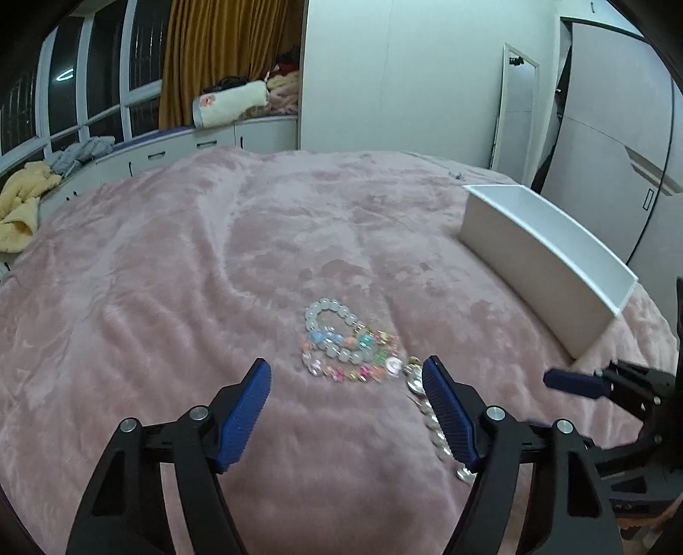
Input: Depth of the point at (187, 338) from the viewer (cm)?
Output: 18.9 centimeters
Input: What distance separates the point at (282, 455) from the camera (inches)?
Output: 5.6 inches
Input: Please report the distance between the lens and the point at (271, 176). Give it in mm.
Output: 484 millimeters
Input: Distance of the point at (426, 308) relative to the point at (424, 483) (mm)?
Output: 175 millimeters
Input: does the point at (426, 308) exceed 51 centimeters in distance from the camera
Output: nope
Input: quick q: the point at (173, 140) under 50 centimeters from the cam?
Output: nope
